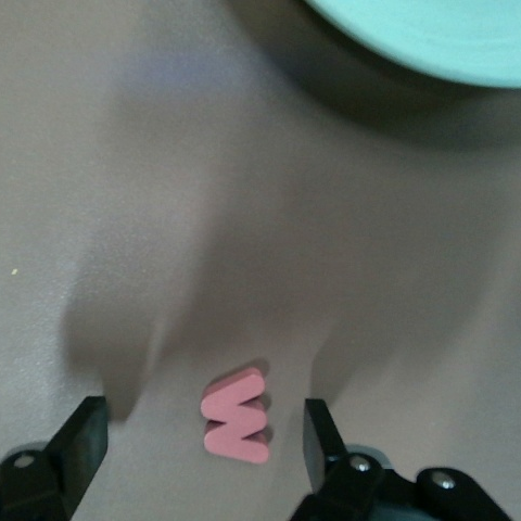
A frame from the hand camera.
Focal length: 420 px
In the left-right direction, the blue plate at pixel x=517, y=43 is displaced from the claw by 4 inches right.
